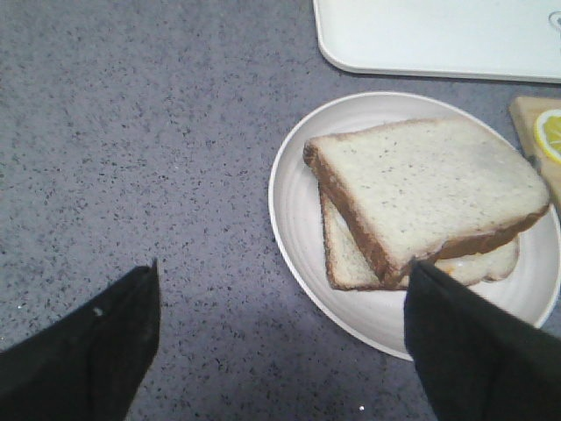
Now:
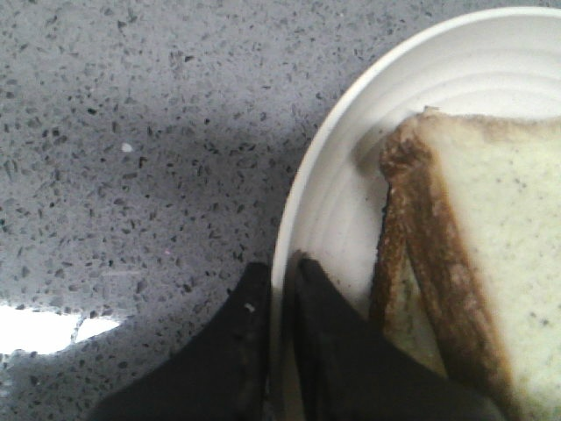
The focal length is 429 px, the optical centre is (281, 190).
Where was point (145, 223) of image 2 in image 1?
[205, 205]
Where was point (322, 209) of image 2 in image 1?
[278, 185]
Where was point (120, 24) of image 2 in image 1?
[184, 133]
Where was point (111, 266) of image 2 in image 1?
[193, 223]
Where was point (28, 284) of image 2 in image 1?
[160, 233]
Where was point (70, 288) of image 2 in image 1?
[177, 233]
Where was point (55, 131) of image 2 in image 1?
[164, 175]
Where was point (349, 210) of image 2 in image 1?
[291, 186]
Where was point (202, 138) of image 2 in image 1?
[224, 170]
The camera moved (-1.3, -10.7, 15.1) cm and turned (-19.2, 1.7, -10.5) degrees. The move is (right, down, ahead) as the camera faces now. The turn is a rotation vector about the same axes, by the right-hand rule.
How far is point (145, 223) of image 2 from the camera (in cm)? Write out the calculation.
Same point in image 1: (205, 205)
Lens distortion: small
With the camera's turn undone = (205, 205) rotated by (19.2, -1.7, 10.5) degrees = (200, 41)
Shift in y = 41 - 223 = -182 px
Pixels from centre = 41 - 190 = -149 px
Depth = (focal length * move down - pixels from centre * move ahead) / shift = (429 * (-10.7) - (-149) * 15.1) / (-182) = (-4590.3 - (-2249.9)) / (-182) = -2340.4 / (-182) = 12.9 cm
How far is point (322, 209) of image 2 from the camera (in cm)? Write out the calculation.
Same point in image 1: (278, 185)
Lens distortion: small
With the camera's turn undone = (278, 185) rotated by (19.2, -1.7, 10.5) degrees = (279, 34)
Shift in y = 34 - 209 = -175 px
Pixels from centre = 34 - 190 = -156 px
Depth = (focal length * move down - pixels from centre * move ahead) / shift = (429 * (-10.7) - (-156) * 15.1) / (-175) = (-4590.3 - (-2355.6)) / (-175) = -2234.7 / (-175) = 12.8 cm
